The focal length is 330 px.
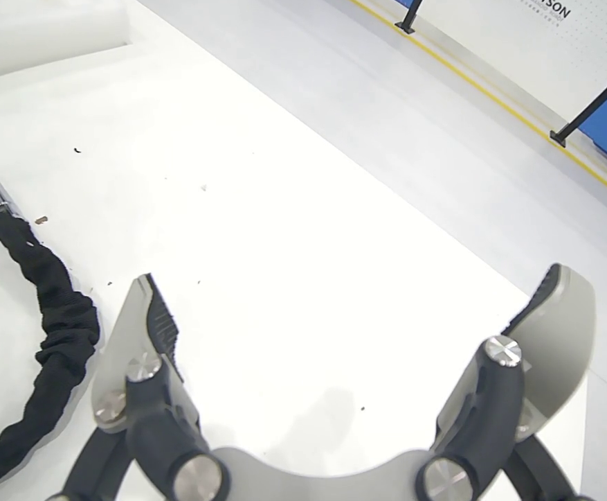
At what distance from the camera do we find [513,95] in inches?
89.15

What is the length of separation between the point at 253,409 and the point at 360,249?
0.19 meters

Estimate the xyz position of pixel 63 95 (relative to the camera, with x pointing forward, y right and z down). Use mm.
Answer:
(361, -246, -158)

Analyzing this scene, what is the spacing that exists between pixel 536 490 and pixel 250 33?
84.44 inches

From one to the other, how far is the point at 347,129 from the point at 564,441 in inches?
58.86

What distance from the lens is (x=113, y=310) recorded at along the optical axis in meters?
0.26

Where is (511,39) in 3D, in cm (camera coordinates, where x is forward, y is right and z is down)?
(207.2, 139.6, -142.9)

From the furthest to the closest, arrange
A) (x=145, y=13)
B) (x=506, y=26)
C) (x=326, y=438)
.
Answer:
(x=506, y=26) > (x=145, y=13) > (x=326, y=438)

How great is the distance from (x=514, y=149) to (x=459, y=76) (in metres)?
0.73

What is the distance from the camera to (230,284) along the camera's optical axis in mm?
294

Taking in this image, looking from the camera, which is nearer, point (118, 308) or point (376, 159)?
point (118, 308)

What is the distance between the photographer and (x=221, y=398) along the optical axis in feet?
0.80

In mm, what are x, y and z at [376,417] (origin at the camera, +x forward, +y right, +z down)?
(262, 59, 138)

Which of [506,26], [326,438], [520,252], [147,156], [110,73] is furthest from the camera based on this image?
[506,26]

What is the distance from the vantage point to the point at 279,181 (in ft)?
1.24

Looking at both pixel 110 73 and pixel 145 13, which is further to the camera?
pixel 145 13

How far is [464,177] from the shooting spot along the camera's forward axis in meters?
1.64

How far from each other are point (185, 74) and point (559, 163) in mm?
2486

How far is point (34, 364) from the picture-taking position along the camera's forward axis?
0.738 feet

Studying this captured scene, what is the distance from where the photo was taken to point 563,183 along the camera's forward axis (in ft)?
6.26

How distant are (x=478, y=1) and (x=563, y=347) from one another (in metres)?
2.83

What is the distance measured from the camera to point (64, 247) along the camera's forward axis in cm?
27.3

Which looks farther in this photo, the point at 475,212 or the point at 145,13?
the point at 475,212
